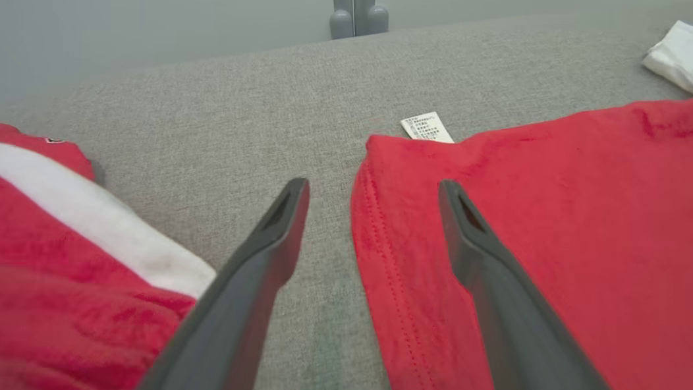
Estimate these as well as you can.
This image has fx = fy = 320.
Could you tell me how far apart the spot at pixel column 676, row 351 and the spot at pixel column 114, row 168 really are? Measure in cm. Tell me briefly. Answer: The distance is about 30.6 cm.
Say the depth of the spot at pixel column 98, row 194. Measure in cm. Tell me briefly. Answer: The spot at pixel column 98, row 194 sits about 12.5 cm away.
In three-dimensional space, how far apart are the spot at pixel column 66, row 290 and the spot at pixel column 472, row 116? Measure in cm. Tell me briefly. Answer: Around 21.9 cm.
Which is further into the scene, the spot at pixel column 38, row 42 or the spot at pixel column 472, row 116? Tell me briefly. Answer: Farther: the spot at pixel column 38, row 42
Which lies at a shorter distance from the camera: the spot at pixel column 114, row 168 or the spot at pixel column 66, row 290? Tell me briefly. Answer: The spot at pixel column 66, row 290.
whats closer to the camera the spot at pixel column 676, row 351 or the spot at pixel column 35, row 82
Tell me briefly. Answer: The closer one is the spot at pixel column 676, row 351.
